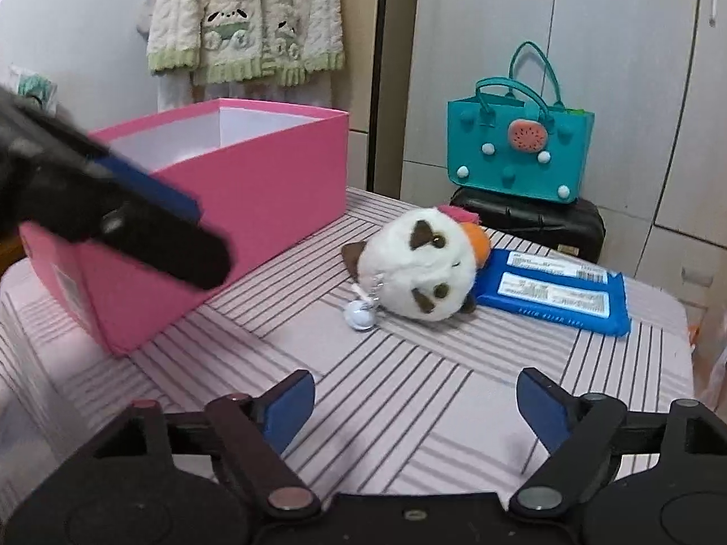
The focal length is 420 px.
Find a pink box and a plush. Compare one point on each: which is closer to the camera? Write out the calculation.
Pink box: at (261, 168), depth ~ 30.5 cm
Plush: at (415, 267), depth ~ 26.6 cm
Comparison: 26.6 < 30.5
Answer: plush
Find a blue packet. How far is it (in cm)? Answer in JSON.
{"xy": [547, 288], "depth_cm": 33.5}
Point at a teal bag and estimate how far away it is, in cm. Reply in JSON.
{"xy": [509, 145], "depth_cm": 86.5}
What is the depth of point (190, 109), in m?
0.423
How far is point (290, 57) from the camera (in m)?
1.038
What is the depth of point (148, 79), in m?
1.241
